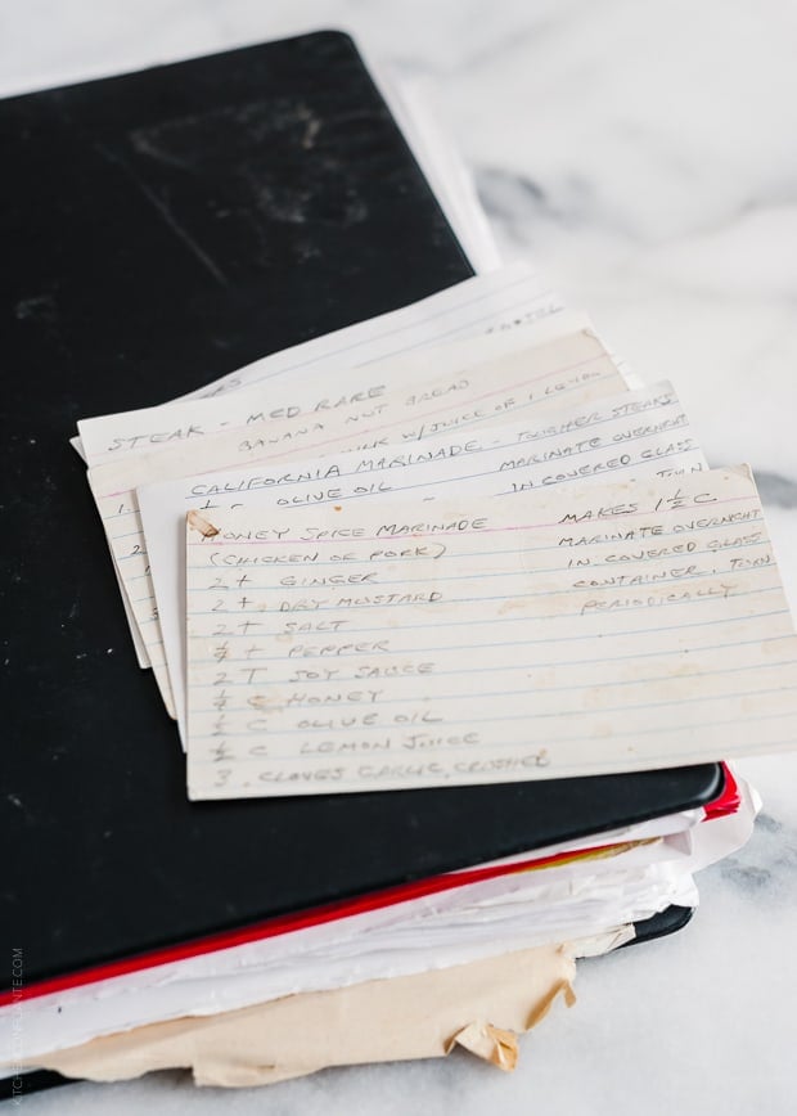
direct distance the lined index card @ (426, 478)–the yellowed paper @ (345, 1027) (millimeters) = 120
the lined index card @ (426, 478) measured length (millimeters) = 122
